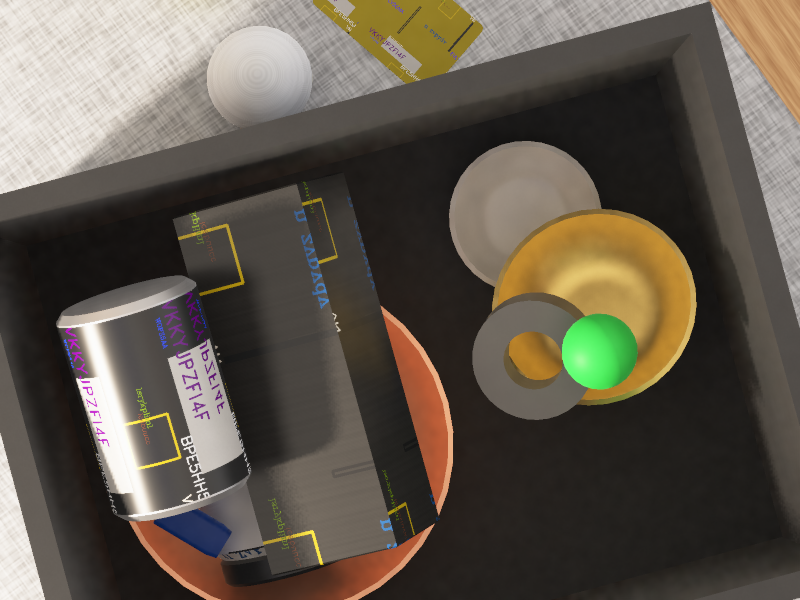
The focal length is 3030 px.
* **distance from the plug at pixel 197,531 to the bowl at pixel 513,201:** 27 cm
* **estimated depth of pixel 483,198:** 173 cm
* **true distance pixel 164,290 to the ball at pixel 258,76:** 21 cm
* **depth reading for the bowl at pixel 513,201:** 173 cm
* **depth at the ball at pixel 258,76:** 168 cm
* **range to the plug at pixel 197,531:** 164 cm
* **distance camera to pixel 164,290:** 152 cm
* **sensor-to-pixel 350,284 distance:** 158 cm
